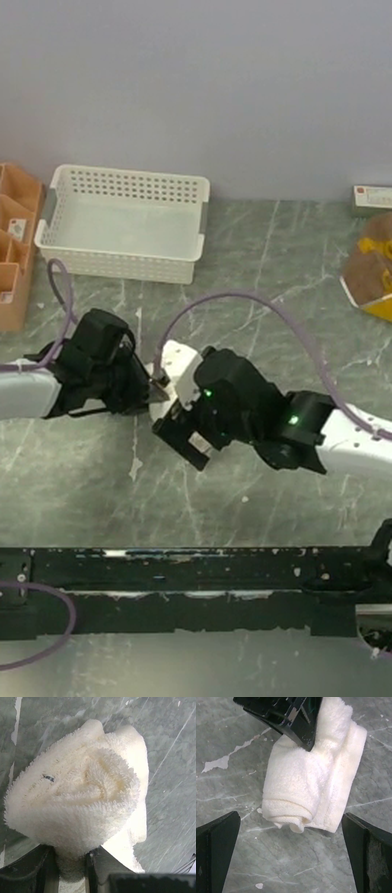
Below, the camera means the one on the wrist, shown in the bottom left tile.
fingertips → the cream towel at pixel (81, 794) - 4.8cm
